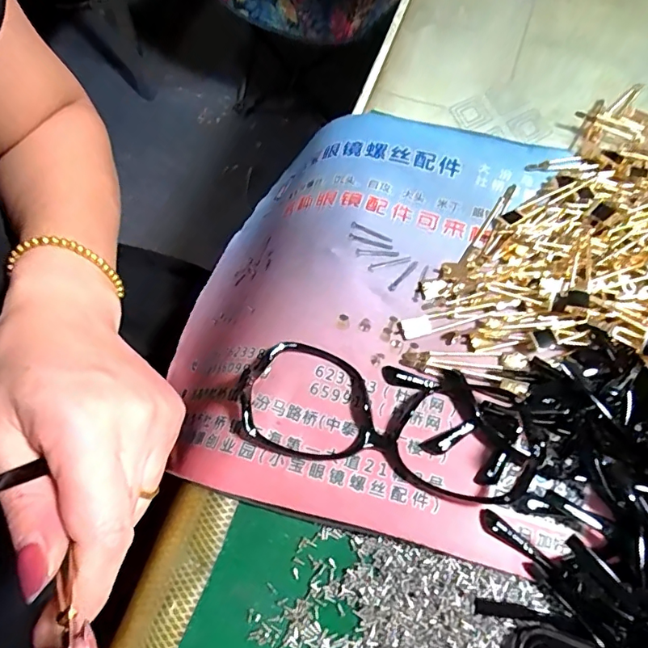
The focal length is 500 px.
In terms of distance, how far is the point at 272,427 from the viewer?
10.18 inches

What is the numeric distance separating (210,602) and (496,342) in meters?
0.193

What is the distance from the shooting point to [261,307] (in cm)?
28.9

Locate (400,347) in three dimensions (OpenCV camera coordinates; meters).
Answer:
(0.042, 0.013, 0.276)

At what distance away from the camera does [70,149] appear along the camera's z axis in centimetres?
31.7

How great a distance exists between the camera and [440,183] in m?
0.311

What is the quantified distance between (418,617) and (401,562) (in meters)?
0.023

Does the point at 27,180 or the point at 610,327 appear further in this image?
the point at 27,180

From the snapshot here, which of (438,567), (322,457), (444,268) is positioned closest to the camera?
(438,567)

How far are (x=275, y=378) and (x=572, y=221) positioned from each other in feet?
0.632

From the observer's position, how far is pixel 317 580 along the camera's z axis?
23.4 centimetres

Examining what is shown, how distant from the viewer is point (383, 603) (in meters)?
0.226

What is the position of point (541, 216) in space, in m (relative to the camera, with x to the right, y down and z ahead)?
(0.127, -0.063, 0.292)

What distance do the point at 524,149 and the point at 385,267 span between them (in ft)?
0.407

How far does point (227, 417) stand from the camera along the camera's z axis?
0.858ft

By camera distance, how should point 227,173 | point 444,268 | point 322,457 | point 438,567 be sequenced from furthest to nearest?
point 227,173
point 444,268
point 322,457
point 438,567

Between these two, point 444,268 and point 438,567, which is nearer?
point 438,567

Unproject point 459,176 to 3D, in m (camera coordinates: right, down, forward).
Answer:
(0.084, -0.092, 0.312)

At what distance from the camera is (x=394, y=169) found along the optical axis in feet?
1.030

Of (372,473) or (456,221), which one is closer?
(372,473)

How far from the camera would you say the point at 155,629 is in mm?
227

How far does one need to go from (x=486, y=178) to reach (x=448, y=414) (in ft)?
0.494

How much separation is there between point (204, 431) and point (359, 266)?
12.6cm
